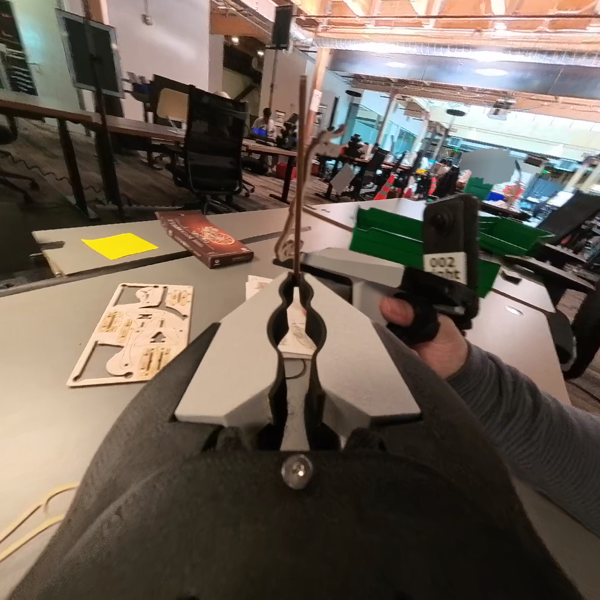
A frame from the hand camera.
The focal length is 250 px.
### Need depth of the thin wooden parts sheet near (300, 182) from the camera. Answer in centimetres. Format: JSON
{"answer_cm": 11.6}

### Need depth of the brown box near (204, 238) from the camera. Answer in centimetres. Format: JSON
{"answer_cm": 47.4}

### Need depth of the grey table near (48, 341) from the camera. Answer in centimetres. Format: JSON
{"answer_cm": 24.7}

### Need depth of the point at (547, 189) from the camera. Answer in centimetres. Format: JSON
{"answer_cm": 459.1}

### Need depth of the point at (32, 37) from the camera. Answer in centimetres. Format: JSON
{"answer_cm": 396.3}

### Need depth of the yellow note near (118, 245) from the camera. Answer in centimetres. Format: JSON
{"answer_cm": 42.5}

